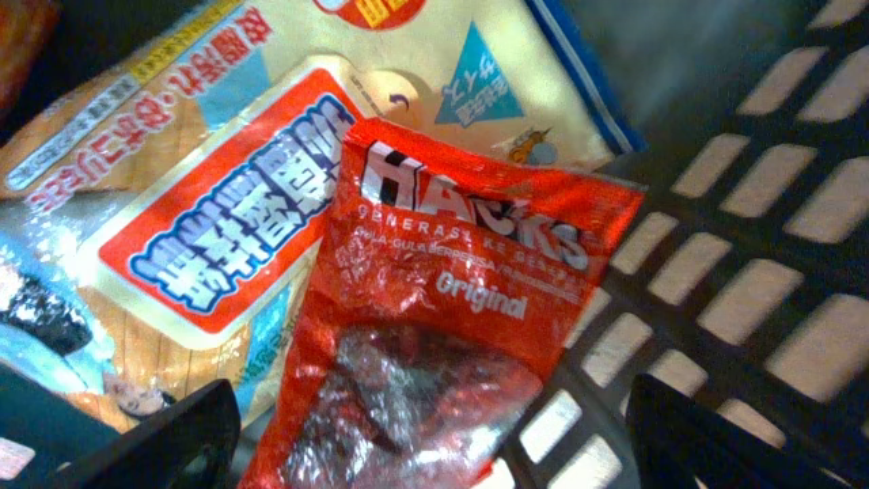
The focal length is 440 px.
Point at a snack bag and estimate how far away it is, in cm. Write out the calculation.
Location: (469, 245)
Opposite edges: (304, 297), (551, 372)
Size in the image = sqrt((551 - 304)**2 + (372 - 297)**2) = 258 px
True size ~ 8.6 cm
Distance = focal length * true size / size in the image = 440 * 8.6 / 258 = 14.7 cm
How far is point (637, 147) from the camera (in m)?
0.162
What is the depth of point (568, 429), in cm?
14.5
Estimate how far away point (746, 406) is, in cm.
11.1
